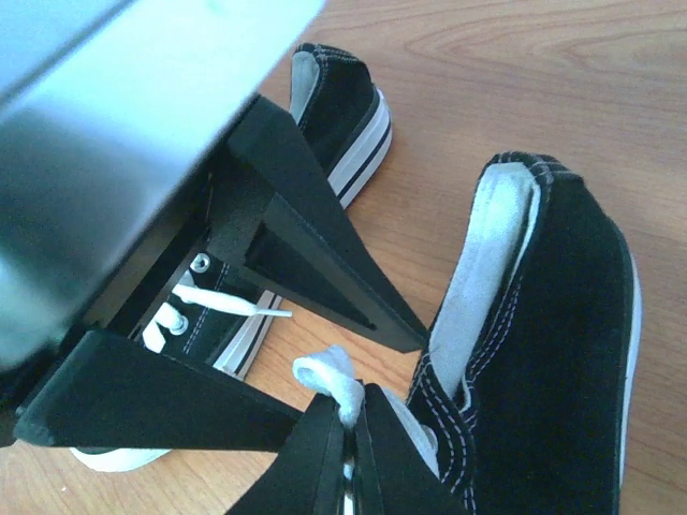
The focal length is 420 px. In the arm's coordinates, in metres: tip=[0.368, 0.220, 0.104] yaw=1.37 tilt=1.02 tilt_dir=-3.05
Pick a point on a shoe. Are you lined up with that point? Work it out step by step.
Shoe: at (521, 388)
Going straight down, the gripper lands at: (348, 405)
Offset right in the picture ≈ 0.033 m
Offset up in the picture ≈ 0.012 m
Picture right, in the arm's axes = (cos(yaw), sin(yaw)) = (cos(1.37), sin(1.37)) = (0.199, 0.980)
Picture up, in the arm's axes = (-sin(yaw), cos(yaw)) = (-0.980, 0.199)
Move = offset right * picture right + offset up * picture up = 0.033 * (0.199, 0.980) + 0.012 * (-0.980, 0.199) = (-0.005, 0.035) m
Goal = tip + move = (0.368, 0.220) + (-0.005, 0.035) = (0.363, 0.255) m
Length of the move = sqrt((-0.005)^2 + 0.035^2) = 0.035 m
Lined up (within 0.02 m)? 0.035 >= 0.02, so no
